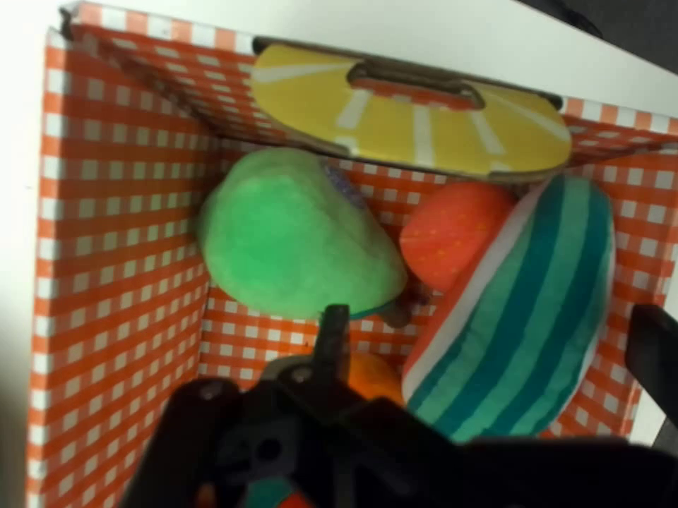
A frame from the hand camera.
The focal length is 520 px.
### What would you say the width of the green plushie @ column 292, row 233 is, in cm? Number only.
7.2

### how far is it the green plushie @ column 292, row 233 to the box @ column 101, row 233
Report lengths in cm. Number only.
5.7

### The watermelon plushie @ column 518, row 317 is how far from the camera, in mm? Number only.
158

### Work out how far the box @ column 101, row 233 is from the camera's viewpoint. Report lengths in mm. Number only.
154

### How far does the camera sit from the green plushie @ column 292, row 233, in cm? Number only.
17.5

